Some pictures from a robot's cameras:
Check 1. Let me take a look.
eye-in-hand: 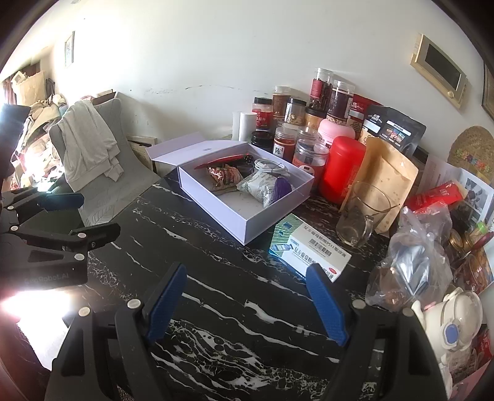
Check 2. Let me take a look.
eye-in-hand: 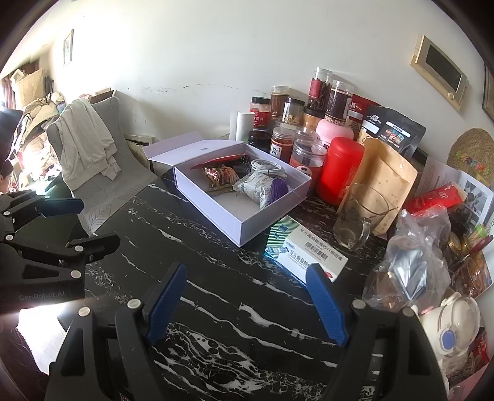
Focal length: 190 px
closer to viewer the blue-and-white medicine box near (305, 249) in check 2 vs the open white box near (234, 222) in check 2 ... blue-and-white medicine box
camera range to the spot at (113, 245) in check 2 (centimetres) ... 13.3
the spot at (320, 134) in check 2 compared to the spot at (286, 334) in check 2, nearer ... spot at (286, 334) in check 2
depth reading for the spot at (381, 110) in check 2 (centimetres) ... 34.5
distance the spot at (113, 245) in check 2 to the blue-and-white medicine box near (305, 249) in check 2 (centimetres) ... 22.9
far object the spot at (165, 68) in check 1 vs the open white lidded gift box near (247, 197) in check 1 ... spot at (165, 68) in check 1
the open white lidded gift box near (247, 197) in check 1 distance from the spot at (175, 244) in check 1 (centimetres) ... 19.2
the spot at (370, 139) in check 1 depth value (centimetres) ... 30.4
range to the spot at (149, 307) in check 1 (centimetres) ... 6.8
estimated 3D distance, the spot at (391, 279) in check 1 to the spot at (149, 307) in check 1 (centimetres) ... 31.1
